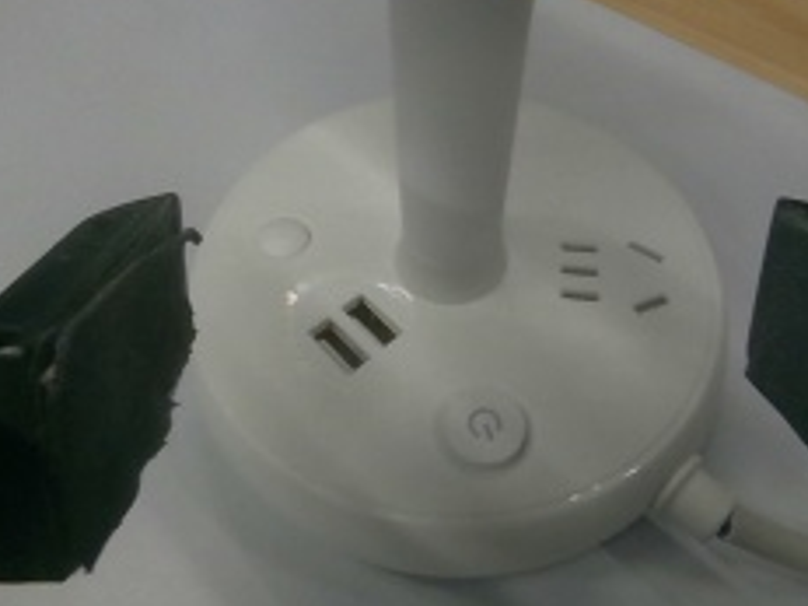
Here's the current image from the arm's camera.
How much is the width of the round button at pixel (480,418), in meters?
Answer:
0.016 metres
